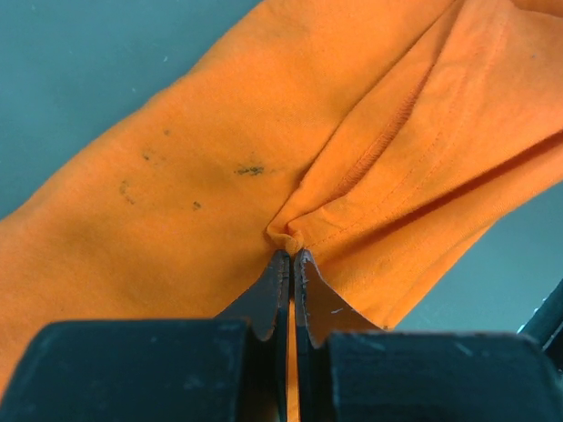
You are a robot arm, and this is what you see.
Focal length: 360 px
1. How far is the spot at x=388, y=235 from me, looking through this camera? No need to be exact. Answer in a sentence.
Its depth is about 157 millimeters.
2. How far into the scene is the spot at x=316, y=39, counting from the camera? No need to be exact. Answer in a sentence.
The depth is 151 millimeters.
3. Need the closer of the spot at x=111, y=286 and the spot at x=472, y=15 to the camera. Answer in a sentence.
The spot at x=111, y=286 is closer.
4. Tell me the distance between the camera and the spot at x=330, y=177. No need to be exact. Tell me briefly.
Somewhere near 153 millimeters.
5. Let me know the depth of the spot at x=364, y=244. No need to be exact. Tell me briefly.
Estimated at 155 millimeters.
